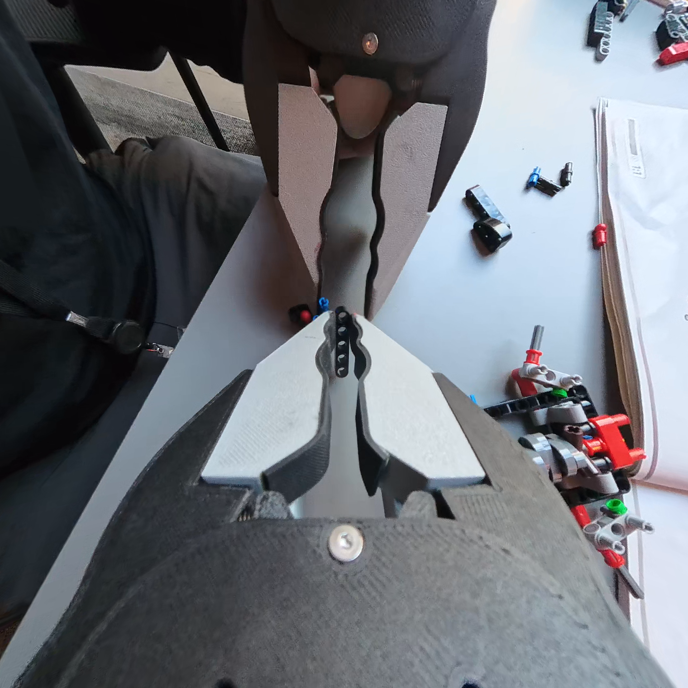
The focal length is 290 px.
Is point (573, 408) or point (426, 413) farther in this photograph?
point (573, 408)

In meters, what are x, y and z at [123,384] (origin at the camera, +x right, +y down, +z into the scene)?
(-0.212, 0.039, 0.277)

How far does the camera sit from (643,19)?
237 millimetres

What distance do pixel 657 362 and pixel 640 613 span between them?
0.122 metres

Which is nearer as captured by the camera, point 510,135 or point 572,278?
point 572,278

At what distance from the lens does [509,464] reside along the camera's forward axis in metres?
0.067

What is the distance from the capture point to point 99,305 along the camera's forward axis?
239 millimetres

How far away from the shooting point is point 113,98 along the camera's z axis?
1160 millimetres

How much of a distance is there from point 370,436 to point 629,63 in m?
0.360

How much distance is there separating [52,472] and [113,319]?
14.8 centimetres

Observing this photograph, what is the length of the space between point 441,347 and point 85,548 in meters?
0.222

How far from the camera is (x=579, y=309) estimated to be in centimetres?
17.9

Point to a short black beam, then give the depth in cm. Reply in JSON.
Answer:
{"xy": [342, 348], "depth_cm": 14.5}

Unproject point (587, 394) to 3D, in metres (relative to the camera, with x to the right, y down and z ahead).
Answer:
(0.131, 0.027, 0.155)

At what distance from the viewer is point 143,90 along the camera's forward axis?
1.167 metres

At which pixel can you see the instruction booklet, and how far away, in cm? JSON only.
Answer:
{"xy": [655, 260], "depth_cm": 17.7}

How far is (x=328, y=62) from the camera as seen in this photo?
4.28 inches

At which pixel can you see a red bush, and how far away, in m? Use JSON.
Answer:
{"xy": [599, 236], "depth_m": 0.185}

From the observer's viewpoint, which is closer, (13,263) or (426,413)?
(426,413)

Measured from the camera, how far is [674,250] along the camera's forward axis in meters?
0.179
